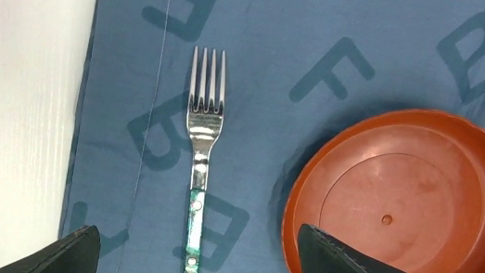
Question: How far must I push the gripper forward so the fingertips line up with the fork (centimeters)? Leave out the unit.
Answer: 12.3

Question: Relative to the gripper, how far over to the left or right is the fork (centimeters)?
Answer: right by 0.5

